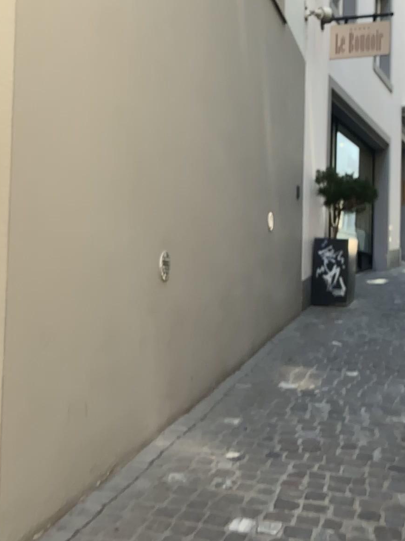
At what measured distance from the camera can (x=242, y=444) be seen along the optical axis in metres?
3.64

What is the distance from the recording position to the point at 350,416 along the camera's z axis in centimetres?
408

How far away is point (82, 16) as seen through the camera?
2.92 m

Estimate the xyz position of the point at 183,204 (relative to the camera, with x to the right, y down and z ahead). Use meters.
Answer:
(-0.11, -0.37, 4.16)

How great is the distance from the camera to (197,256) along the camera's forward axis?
4454 mm

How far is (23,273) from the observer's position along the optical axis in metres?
2.60

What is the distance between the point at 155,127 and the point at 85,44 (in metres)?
0.79

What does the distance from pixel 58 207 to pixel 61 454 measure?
3.04 ft

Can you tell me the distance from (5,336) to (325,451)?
1.72 metres

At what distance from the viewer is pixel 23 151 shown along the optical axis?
258cm

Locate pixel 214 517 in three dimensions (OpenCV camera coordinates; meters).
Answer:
(0.05, 0.93, 2.82)

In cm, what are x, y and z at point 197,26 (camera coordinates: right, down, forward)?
(-3, -141, 435)

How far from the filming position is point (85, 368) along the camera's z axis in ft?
9.96

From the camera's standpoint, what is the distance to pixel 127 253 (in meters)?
3.40

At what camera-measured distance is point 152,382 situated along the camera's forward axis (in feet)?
12.2
